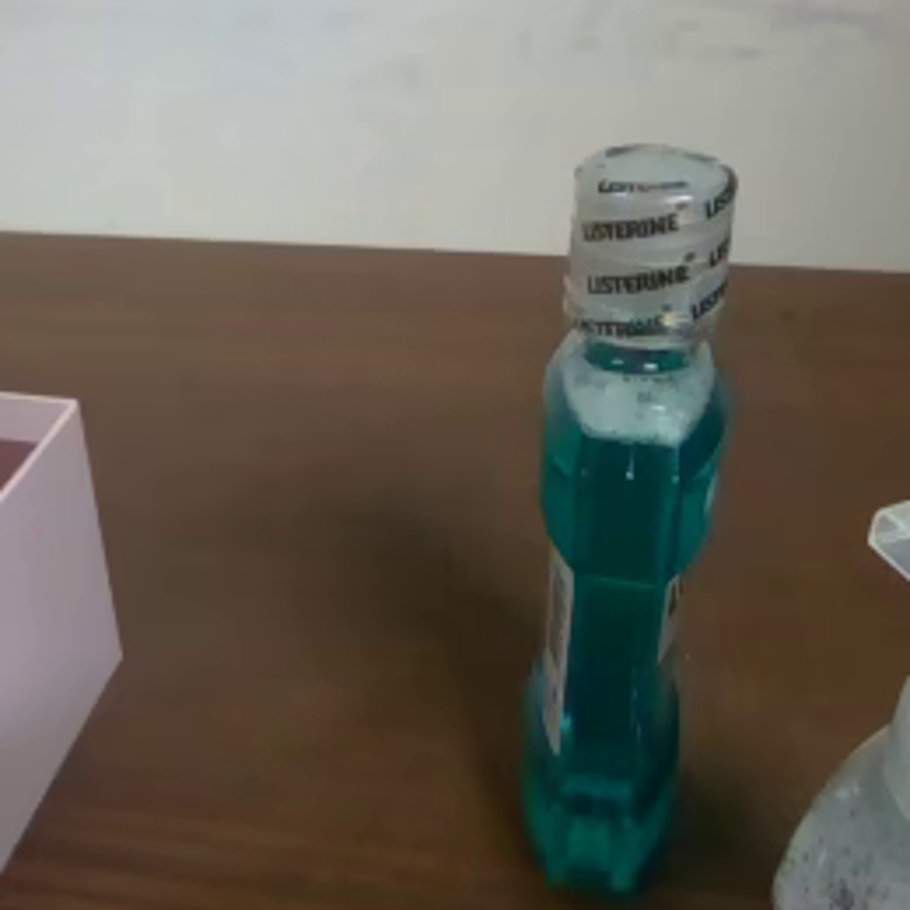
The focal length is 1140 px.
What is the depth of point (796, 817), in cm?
30.0
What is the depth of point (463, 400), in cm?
49.0
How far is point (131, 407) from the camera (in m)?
0.48
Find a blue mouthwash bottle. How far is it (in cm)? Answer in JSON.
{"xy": [631, 383], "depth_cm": 21.7}
